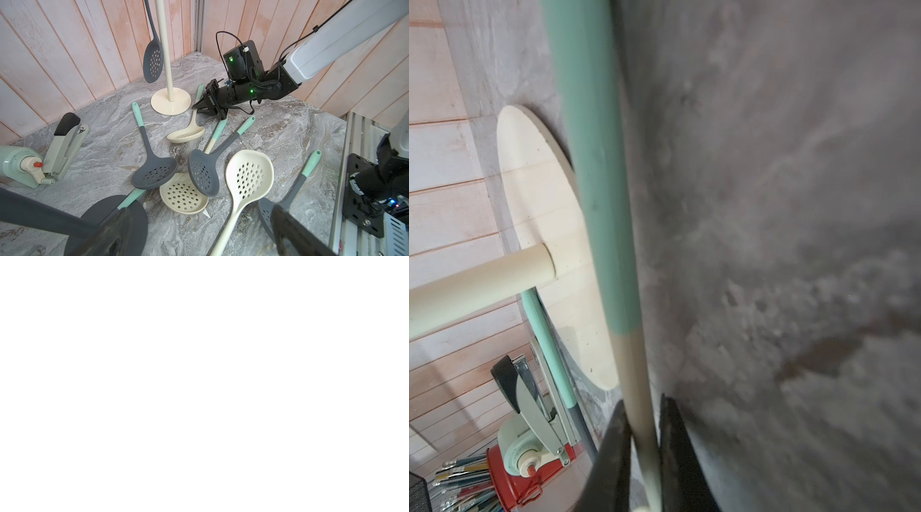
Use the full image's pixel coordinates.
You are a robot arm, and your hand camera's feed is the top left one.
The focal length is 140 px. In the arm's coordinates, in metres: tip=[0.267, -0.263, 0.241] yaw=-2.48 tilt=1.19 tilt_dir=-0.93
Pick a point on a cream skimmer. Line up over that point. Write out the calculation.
Cream skimmer: pixel (185, 135)
Going straight down, the gripper lands at: (195, 245)
Error right in the picture ≈ -0.032 m
Error up in the picture ≈ 0.235 m
Picture right, in the arm's axes = (cos(yaw), sin(yaw)) = (cos(-2.48), sin(-2.48)) = (-0.789, -0.614)
Picture up, in the arm's axes = (-sin(yaw), cos(yaw)) = (0.614, -0.789)
Move = error right × picture right + error up × picture up = -0.032 × (-0.789, -0.614) + 0.235 × (0.614, -0.789) = (0.170, -0.166) m
Goal = tip + move = (0.267, -0.263) + (0.170, -0.166) = (0.437, -0.429) m
Distance to move = √(0.170² + (-0.166)²) = 0.238 m
Lined up to begin with (within 0.02 m)? 0.238 ≥ 0.02, so no
